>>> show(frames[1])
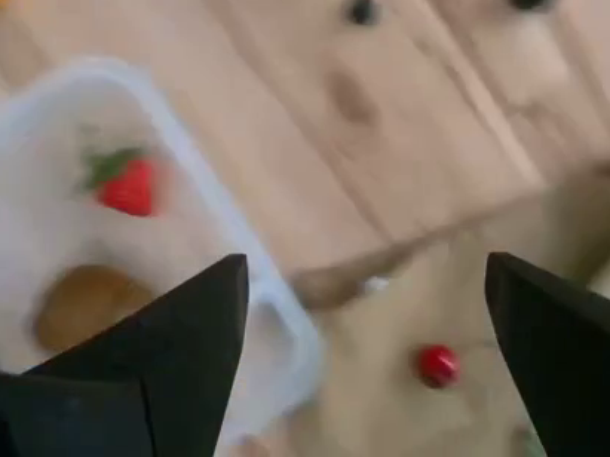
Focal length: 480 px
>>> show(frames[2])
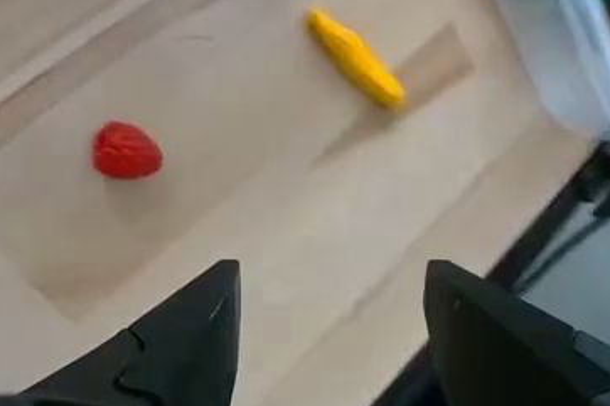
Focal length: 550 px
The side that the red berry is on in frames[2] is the left.
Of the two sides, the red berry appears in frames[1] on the right.
